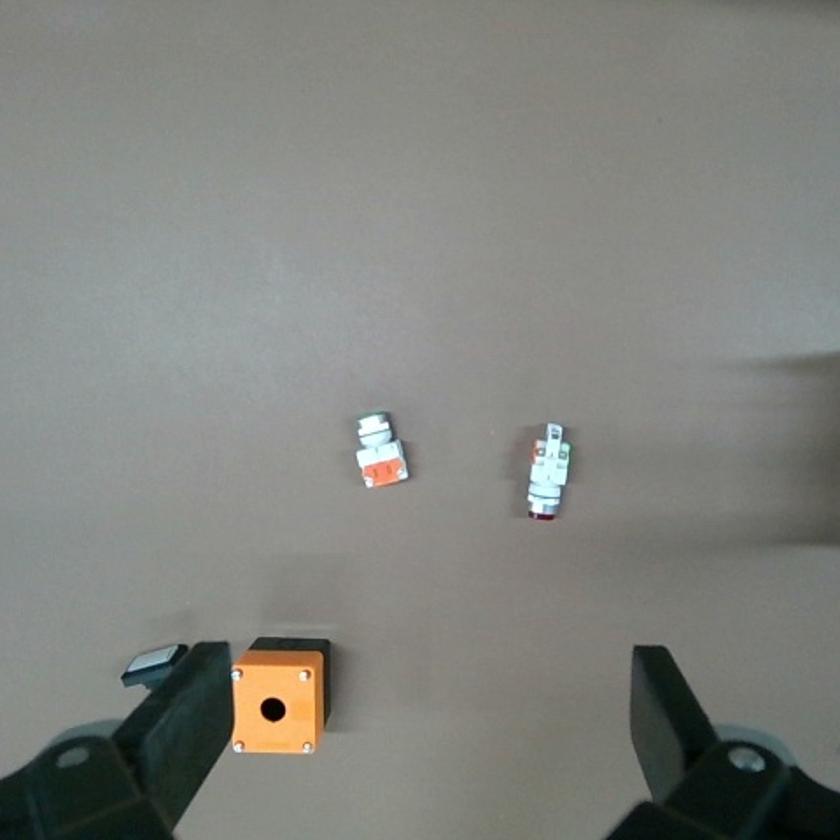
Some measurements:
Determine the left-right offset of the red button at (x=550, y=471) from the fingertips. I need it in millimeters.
From here, 74 mm right.

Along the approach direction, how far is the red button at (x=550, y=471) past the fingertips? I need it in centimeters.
Still 42 cm.

